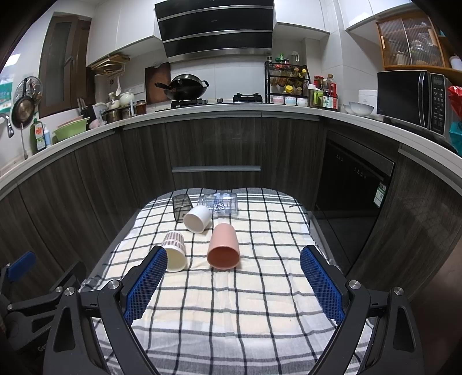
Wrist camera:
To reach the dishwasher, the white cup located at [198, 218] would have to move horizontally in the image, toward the right.
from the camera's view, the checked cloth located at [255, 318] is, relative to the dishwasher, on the left.
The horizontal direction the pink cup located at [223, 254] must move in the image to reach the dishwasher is right.
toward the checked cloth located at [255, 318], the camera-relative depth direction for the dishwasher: closer
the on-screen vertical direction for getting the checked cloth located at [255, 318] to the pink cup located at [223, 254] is up
